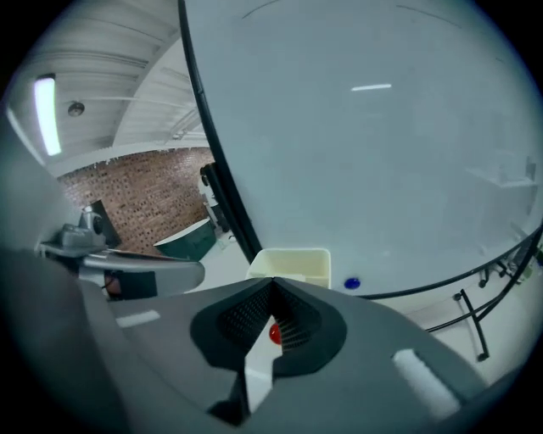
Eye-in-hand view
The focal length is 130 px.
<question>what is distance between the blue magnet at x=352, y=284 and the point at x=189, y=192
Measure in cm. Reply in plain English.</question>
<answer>Just about 355.0 cm.</answer>
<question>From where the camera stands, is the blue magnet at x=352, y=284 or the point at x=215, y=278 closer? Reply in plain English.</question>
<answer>The blue magnet at x=352, y=284.</answer>
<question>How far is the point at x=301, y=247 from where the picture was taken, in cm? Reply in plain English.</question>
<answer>About 19.7 cm from the camera.</answer>
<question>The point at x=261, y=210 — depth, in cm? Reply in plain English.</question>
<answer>18.9 cm or so.</answer>
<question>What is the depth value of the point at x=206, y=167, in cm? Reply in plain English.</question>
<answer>Close to 16.6 cm.</answer>
